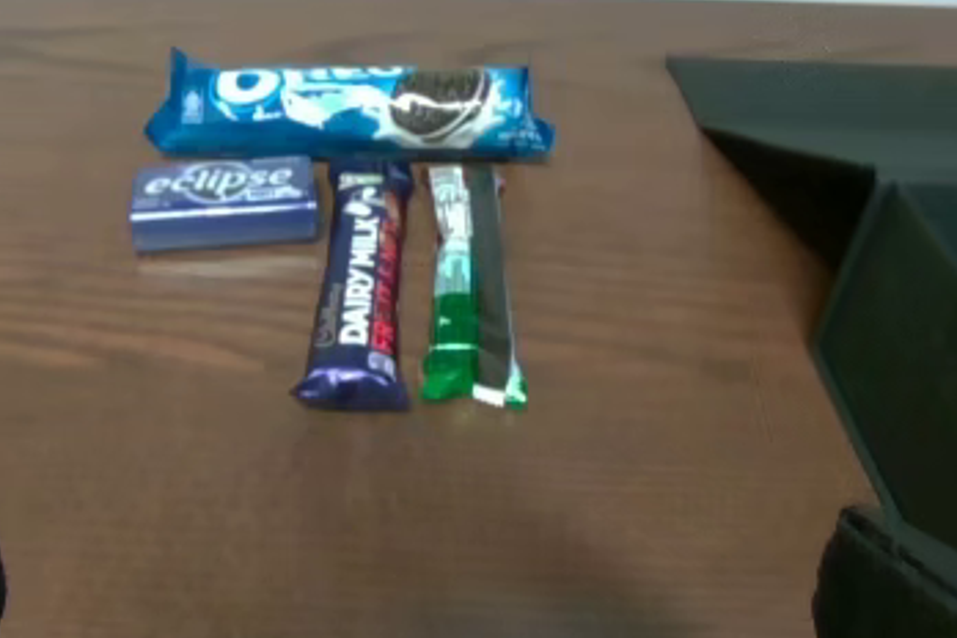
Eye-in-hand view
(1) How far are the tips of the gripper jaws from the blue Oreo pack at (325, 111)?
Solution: 33.0 centimetres from the fingertips.
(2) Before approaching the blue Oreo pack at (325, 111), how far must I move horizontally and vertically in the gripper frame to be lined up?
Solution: Go 3.6 centimetres to the left and 5.7 centimetres down.
